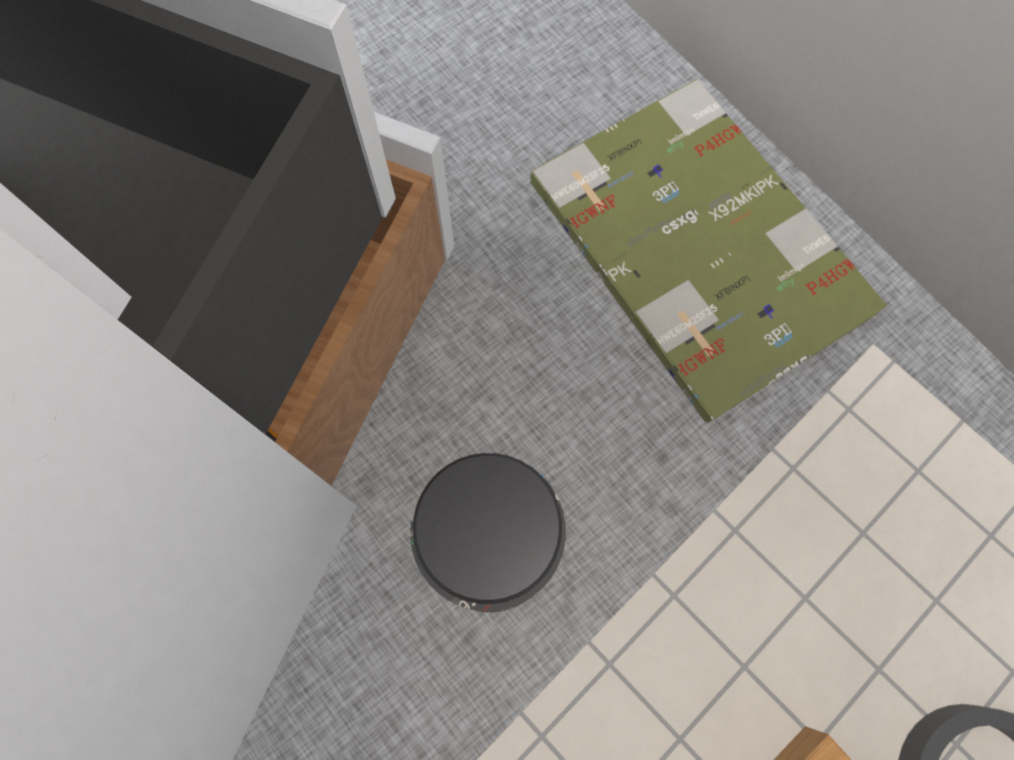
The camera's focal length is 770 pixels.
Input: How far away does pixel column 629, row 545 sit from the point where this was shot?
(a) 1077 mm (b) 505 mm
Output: b
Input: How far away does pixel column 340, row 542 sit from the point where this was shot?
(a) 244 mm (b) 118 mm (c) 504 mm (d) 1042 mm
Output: c
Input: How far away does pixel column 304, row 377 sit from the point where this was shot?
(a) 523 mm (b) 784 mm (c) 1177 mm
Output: a
